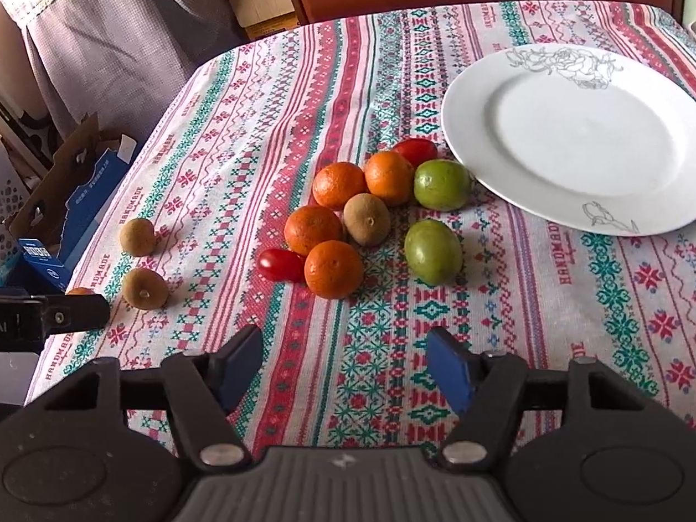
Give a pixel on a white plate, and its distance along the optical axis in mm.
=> (586, 135), 234 mm
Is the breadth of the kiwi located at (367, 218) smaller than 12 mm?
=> no
